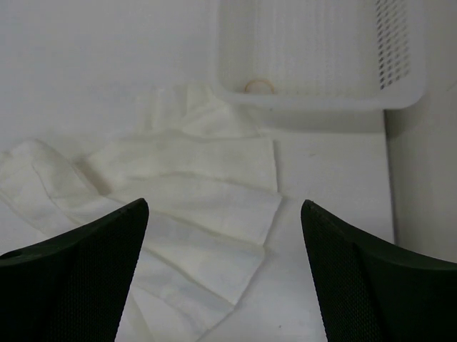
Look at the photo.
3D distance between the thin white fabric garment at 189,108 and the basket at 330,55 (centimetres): 24.1
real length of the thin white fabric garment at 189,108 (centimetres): 17.3
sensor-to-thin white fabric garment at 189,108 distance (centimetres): 44.0
